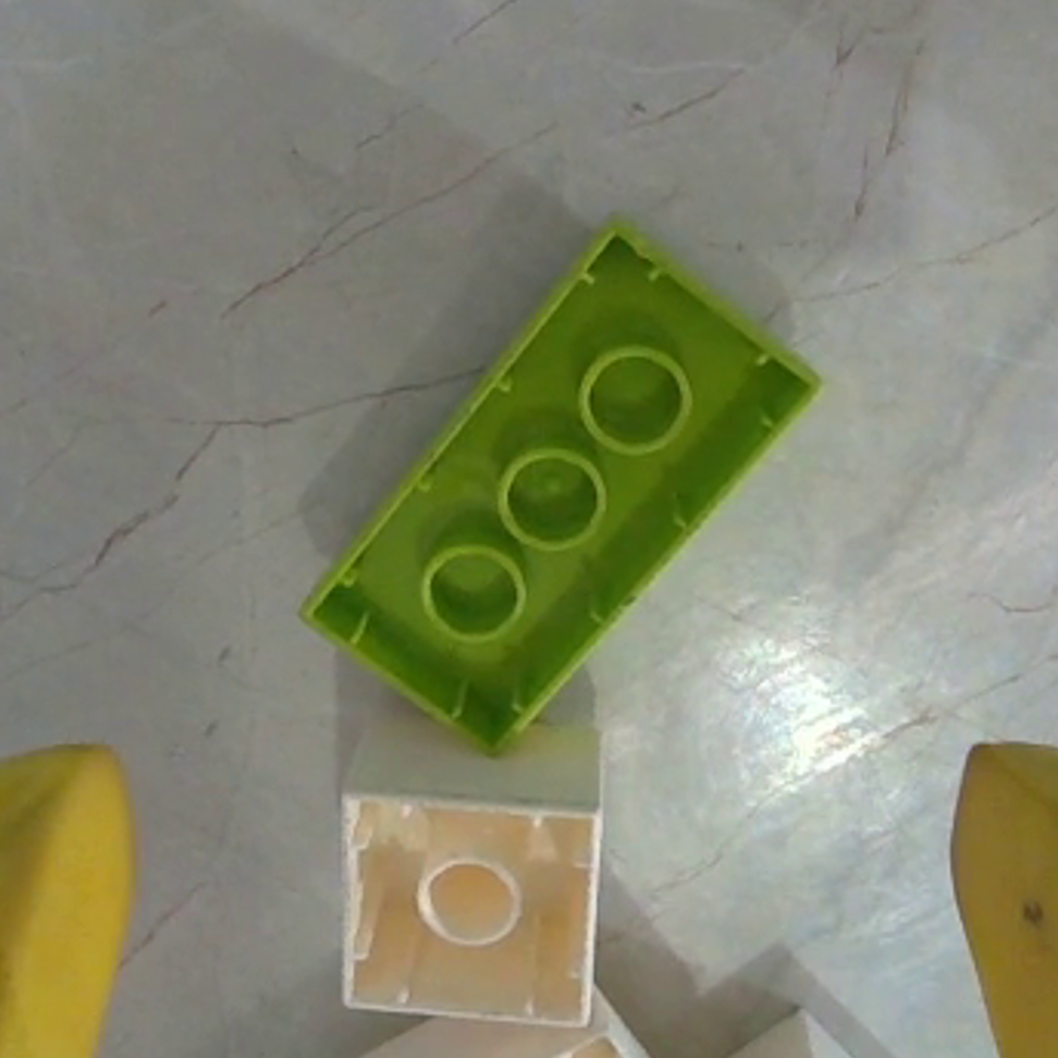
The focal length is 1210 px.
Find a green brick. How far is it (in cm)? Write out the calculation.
Pixel: (641, 395)
Edge pixels: (404, 687), (718, 300)
Span in the image = √((718 - 404)² + (687 - 300)²) = 498 px
Actual span ≈ 6.2 cm
Distance = focal length · actual span / span in the image = 1210 · 6.2 / 498 = 15.1 cm
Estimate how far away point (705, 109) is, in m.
0.147
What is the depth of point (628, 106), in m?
0.147
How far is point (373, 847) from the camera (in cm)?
14.9
